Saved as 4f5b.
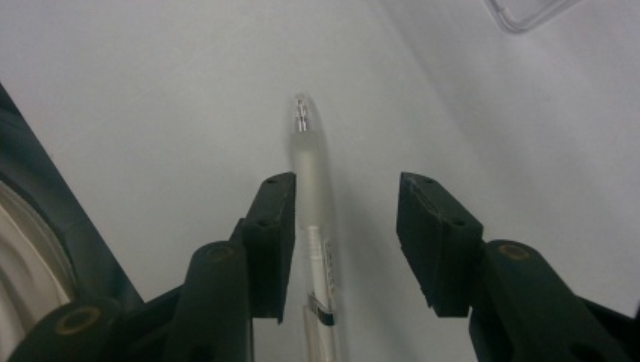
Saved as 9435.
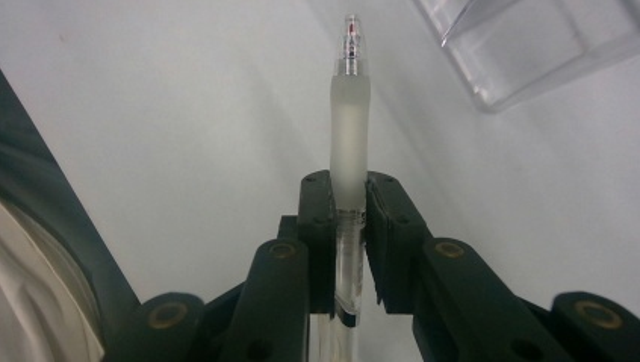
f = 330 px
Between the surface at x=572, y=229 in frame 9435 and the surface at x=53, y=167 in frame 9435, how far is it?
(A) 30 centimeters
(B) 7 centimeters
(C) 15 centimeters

A

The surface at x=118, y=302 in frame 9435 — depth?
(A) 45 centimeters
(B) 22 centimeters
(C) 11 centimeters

B

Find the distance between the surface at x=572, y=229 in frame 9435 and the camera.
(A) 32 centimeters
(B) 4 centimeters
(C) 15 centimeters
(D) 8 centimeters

C

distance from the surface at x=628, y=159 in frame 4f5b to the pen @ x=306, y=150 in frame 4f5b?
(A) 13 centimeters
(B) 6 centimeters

A

